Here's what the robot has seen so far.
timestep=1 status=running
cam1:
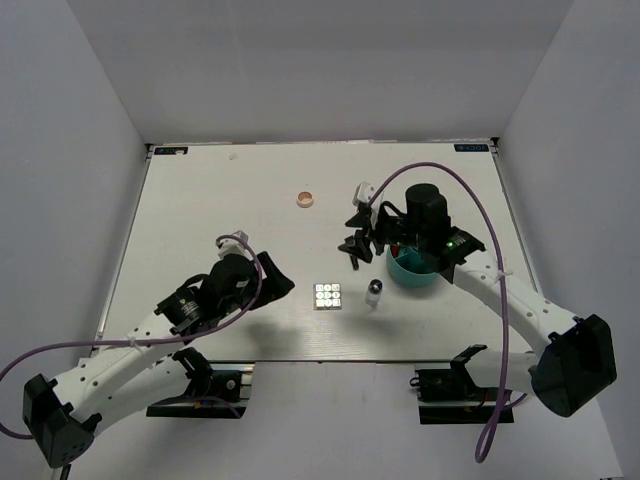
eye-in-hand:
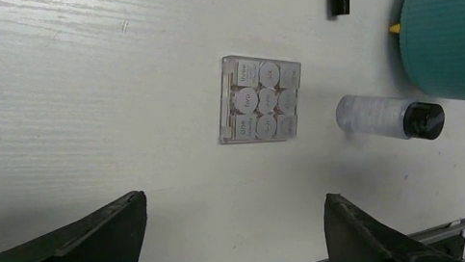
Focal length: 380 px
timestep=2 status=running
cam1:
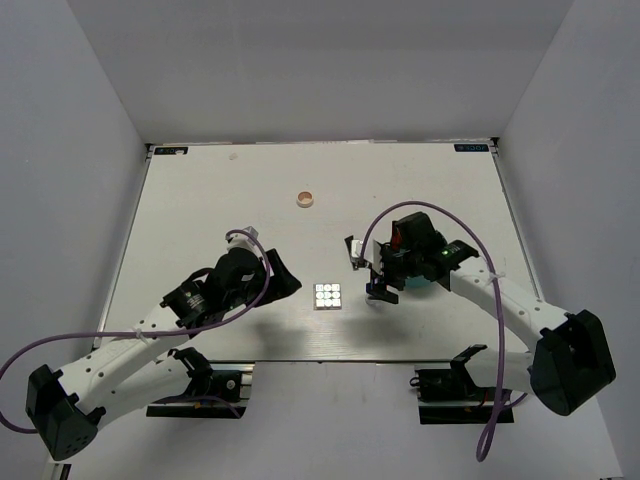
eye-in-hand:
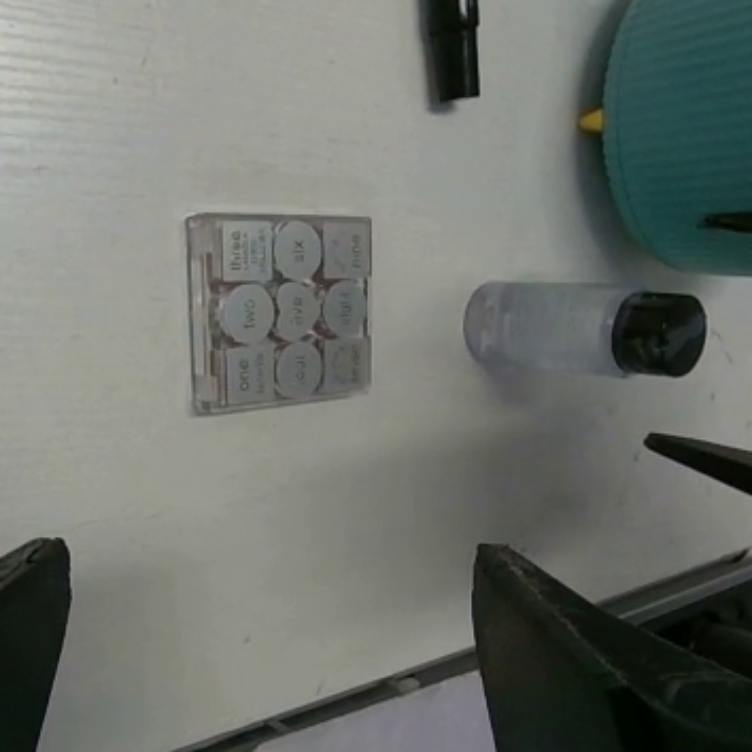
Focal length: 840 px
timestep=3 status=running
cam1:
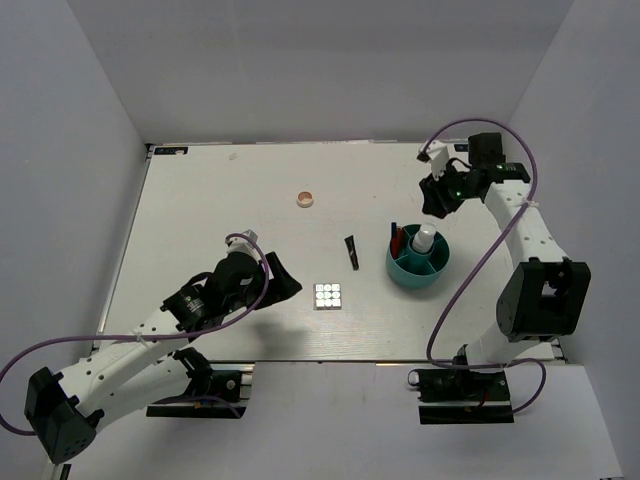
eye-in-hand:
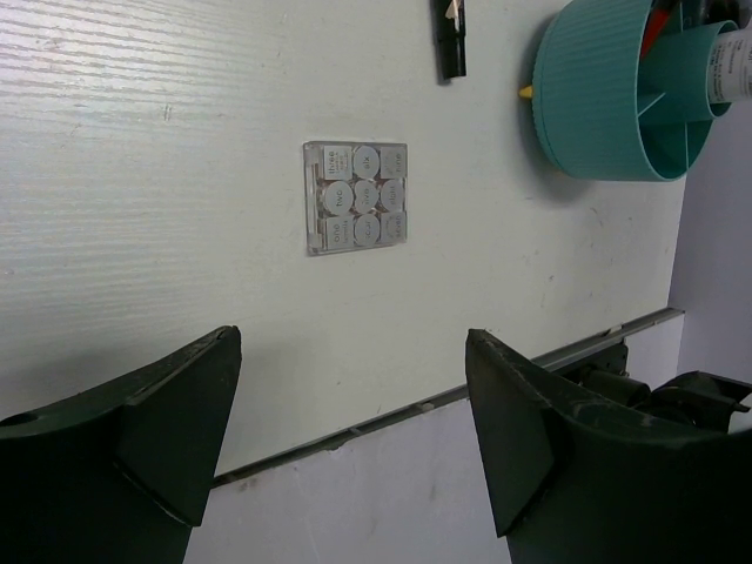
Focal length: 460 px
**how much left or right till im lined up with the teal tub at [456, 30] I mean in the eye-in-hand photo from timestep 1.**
7.4 in to the right.

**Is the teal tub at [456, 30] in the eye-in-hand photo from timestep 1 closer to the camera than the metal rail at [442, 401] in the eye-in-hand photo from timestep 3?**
Yes.

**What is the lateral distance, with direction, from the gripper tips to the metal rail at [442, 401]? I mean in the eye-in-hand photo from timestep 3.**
2.6 in to the right.

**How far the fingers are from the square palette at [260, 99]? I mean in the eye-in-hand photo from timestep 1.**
6.4 in.

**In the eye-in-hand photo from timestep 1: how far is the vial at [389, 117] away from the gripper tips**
8.6 in.

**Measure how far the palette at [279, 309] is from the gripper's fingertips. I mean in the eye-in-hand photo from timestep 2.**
6.1 in.

